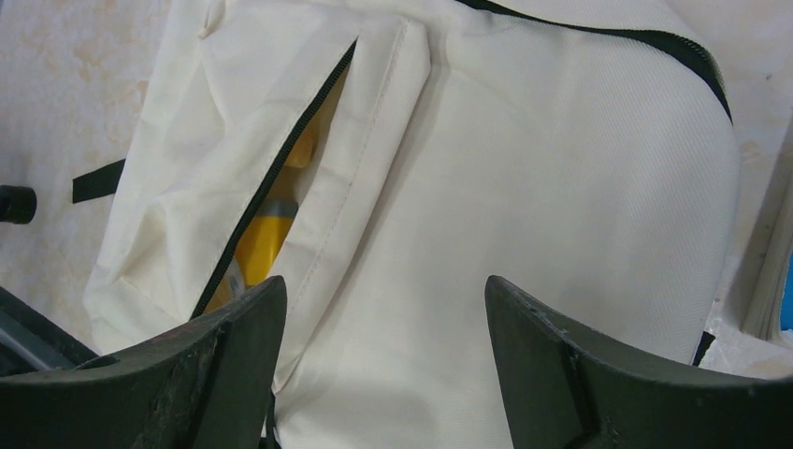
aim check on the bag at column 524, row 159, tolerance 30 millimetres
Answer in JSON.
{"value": false}
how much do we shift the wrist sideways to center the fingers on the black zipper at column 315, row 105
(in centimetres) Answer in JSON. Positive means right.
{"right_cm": -3.7}
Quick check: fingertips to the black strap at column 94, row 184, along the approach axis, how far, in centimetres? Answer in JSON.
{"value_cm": 19.7}
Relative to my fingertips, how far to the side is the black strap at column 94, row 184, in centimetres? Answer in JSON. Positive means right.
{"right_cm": -28.4}
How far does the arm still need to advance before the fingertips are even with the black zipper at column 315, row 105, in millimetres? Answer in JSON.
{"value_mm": 101}
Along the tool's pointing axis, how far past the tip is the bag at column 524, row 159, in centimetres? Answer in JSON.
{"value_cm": 8.5}
